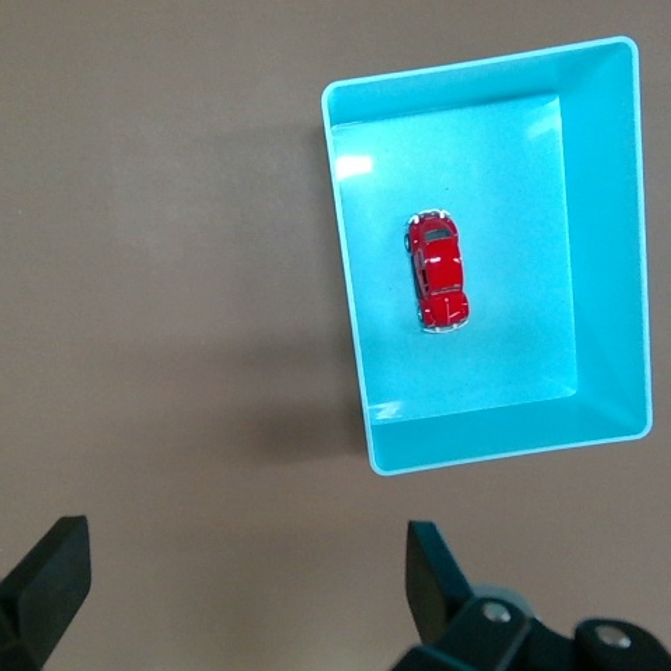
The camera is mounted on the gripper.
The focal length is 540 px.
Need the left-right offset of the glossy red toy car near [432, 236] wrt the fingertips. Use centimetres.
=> 14 centimetres to the right.
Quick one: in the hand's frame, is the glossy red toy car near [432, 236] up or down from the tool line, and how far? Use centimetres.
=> 11 centimetres up.
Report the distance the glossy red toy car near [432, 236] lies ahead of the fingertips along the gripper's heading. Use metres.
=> 0.34 metres.
